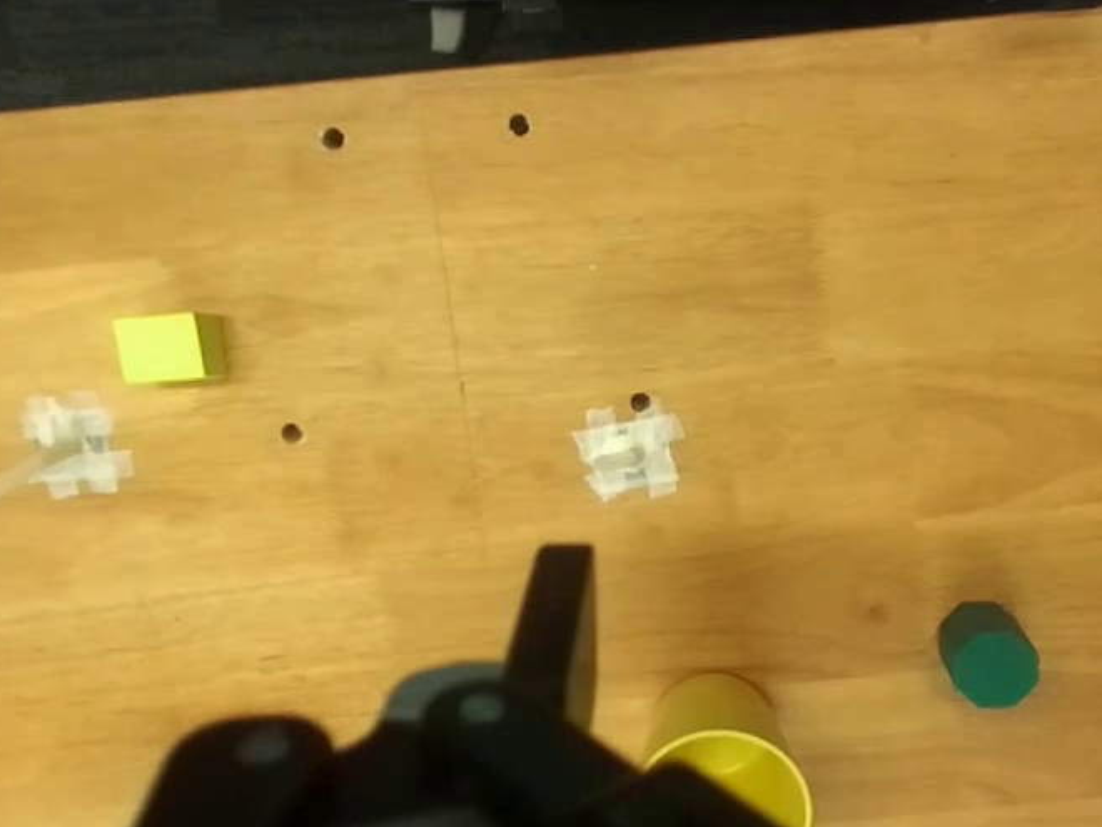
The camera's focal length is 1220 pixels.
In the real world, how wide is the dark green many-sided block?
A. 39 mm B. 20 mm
A
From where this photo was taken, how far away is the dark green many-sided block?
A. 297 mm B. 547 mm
B
